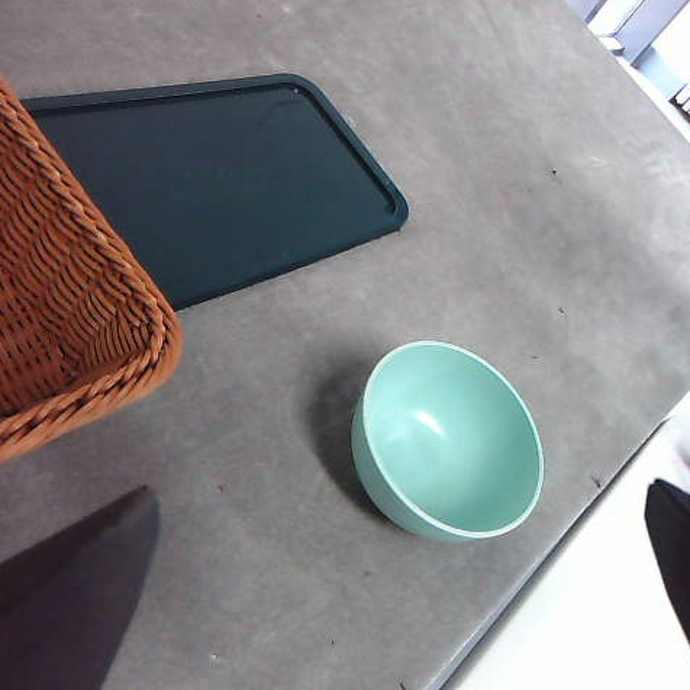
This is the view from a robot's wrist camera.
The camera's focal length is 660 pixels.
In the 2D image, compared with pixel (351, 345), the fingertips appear lower.
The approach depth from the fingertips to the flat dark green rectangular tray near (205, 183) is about 34.9 cm.
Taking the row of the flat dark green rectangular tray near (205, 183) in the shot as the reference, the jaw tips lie below it.
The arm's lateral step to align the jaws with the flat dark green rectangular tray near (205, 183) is 13.6 cm to the left.
